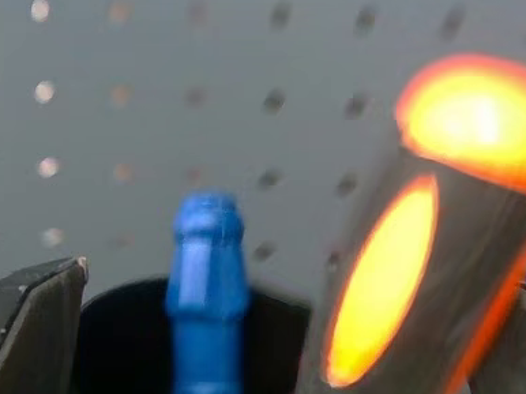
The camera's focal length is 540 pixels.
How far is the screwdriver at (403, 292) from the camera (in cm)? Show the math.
True size ≈ 2.6 cm
Endpoints: (338, 266), (496, 329)
Size in the image = √((496 − 338)² + (329 − 266)²) = 170 px
Depth = focal length × true size ÷ size in the image = 540 × 2.6 ÷ 170 = 8.3 cm
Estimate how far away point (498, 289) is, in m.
0.08
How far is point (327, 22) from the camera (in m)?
0.17
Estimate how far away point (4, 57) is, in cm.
17.7
